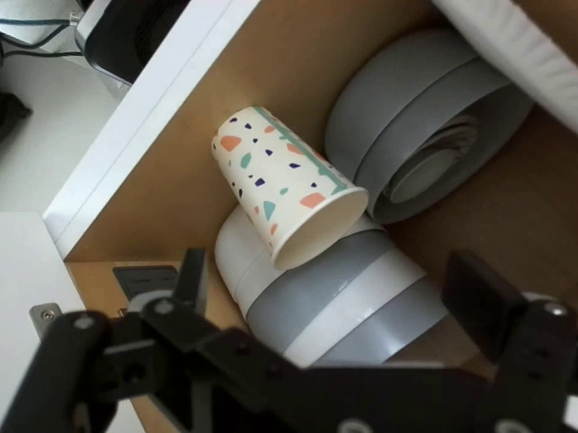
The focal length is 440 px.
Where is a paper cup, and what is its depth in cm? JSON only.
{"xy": [301, 202], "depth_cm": 29.9}
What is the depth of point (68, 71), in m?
0.967
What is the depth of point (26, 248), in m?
0.342
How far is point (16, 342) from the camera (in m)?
0.284
